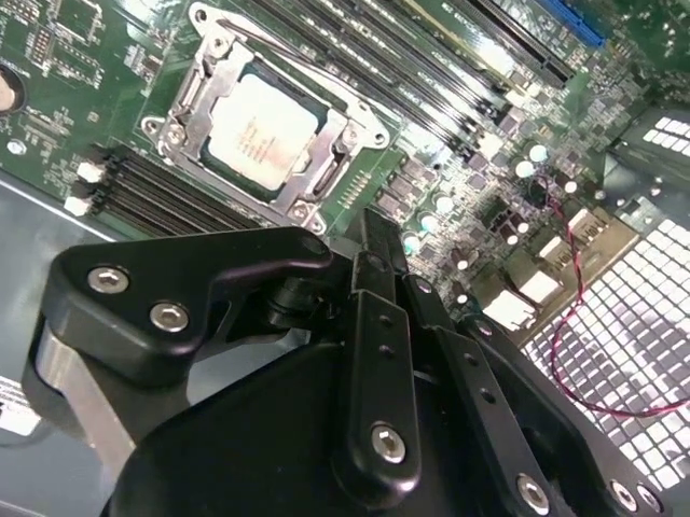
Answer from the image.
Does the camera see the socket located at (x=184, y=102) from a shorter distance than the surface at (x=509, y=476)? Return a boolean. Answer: False
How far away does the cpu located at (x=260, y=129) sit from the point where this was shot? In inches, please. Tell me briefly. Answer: The distance between the lens and the cpu located at (x=260, y=129) is 7.8 inches.
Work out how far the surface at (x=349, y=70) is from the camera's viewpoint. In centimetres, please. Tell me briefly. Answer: From where the picture was taken, the surface at (x=349, y=70) is about 19.2 centimetres away.
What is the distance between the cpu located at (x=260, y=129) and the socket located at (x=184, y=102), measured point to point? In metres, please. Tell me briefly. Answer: The cpu located at (x=260, y=129) and the socket located at (x=184, y=102) are 0.036 metres apart.
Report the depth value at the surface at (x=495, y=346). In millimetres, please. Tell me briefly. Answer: Looking through the camera, the surface at (x=495, y=346) is about 113 millimetres away.
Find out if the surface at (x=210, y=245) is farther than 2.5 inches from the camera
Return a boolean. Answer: True
